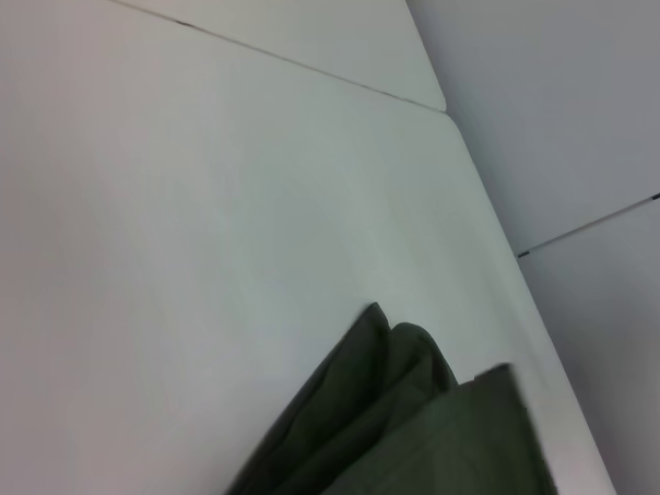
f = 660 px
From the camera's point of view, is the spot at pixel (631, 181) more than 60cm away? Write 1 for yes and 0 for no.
1

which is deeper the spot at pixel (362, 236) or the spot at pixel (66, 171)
The spot at pixel (362, 236).

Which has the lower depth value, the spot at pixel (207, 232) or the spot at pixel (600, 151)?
The spot at pixel (207, 232).

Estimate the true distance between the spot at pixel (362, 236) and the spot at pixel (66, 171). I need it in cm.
Roughly 26.0cm.

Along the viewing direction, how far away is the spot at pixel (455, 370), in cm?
Roughly 56.4cm.

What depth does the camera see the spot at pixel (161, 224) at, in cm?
Roughly 36.3cm.

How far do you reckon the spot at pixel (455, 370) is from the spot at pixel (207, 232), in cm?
Roughly 27.4cm.

